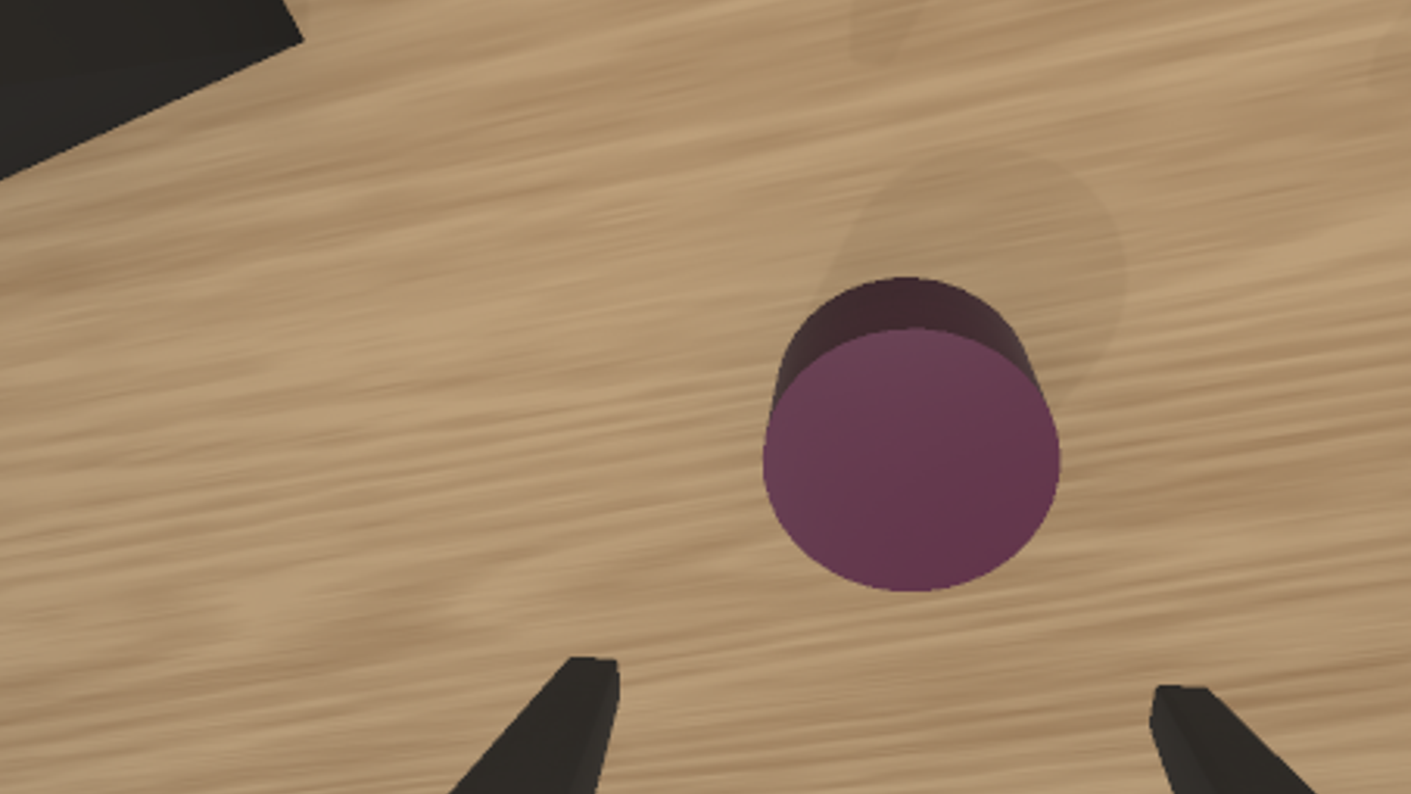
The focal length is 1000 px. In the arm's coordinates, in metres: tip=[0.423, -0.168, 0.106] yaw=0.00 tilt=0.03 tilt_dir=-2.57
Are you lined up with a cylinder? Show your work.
Cylinder: pixel (907, 437)
Spot straight below the gripper: (877, 494)
Error right in the picture ≈ 0.005 m
Error up in the picture ≈ 0.011 m
Picture right, in the arm's axes = (cos(yaw), sin(yaw)) = (cos(0.00), sin(0.00)) = (1.000, 0.000)
Picture up, in the arm's axes = (-sin(yaw), cos(yaw)) = (0.000, 1.000)
Move = error right · picture right + error up · picture up = 0.005 · (1.000, 0.000) + 0.011 · (0.000, 1.000) = (0.005, 0.011) m
Goal = tip + move = (0.423, -0.168) + (0.005, 0.011) = (0.428, -0.157) m
Length of the move = √(0.005² + 0.011²) = 0.012 m
Lined up (within 0.02 m)? 0.012 < 0.02, so yes
